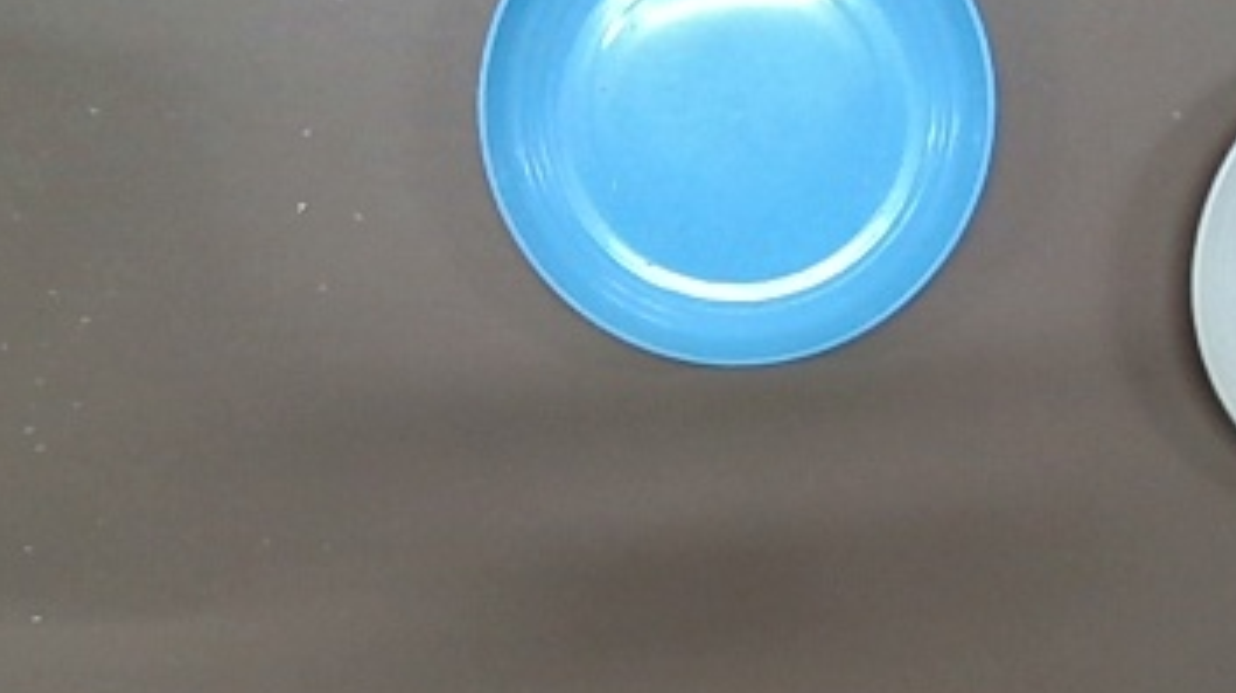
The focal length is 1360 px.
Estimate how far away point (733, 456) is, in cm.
57.1
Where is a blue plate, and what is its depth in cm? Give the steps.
Position in the image: (733, 61)
Endpoints: (481, 105), (992, 105)
Apparent span = 992 - 481 = 511 px
Actual span ~ 19.9 cm
Depth = focal length * actual span / apparent span = 1360 * 19.9 / 511 = 53.0 cm
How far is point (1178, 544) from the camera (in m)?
0.58
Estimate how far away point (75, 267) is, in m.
0.56
